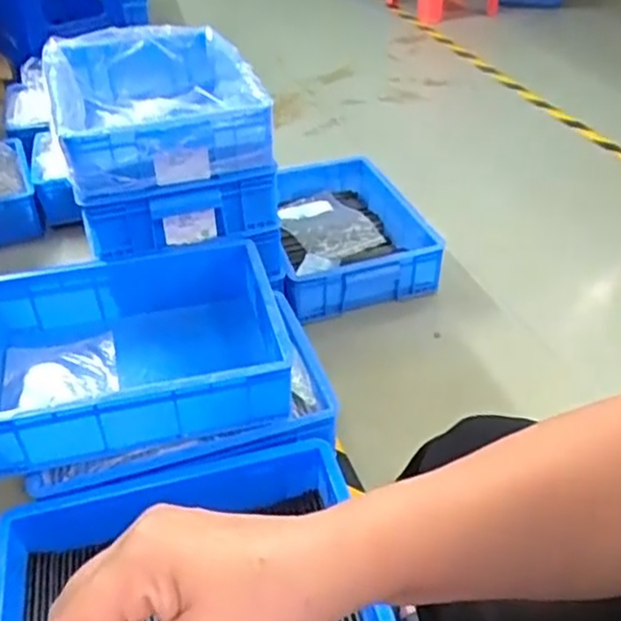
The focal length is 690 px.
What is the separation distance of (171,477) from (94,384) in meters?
0.204

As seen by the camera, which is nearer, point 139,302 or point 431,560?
point 431,560

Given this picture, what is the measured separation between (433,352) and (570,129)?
1333 millimetres

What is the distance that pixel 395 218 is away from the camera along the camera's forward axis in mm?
1554

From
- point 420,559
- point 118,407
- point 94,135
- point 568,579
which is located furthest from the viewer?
point 94,135

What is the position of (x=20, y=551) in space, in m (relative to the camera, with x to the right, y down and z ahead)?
(-0.354, 0.295, 0.865)

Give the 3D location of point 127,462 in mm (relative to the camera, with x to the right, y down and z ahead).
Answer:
(-238, 199, 919)

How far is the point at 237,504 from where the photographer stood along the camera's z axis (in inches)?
37.41

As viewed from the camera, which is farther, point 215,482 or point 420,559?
point 215,482

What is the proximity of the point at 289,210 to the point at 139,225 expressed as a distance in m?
0.605

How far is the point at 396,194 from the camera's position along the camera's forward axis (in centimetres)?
161.4

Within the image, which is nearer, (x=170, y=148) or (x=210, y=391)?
(x=210, y=391)

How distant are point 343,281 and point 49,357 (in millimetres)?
528

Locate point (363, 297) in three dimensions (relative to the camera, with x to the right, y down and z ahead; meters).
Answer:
(0.105, -0.025, 1.344)

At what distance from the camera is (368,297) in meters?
1.347

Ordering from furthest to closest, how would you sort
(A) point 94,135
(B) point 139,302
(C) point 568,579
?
1. (B) point 139,302
2. (A) point 94,135
3. (C) point 568,579

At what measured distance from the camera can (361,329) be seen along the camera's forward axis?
1.274 m

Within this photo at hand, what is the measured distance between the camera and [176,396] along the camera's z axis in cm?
87.5

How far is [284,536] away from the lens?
0.277 m

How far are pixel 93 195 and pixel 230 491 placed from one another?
19.06 inches

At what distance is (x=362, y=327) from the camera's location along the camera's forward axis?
1.278 m

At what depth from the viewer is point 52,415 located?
83.9 cm

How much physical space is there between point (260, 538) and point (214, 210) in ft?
3.010
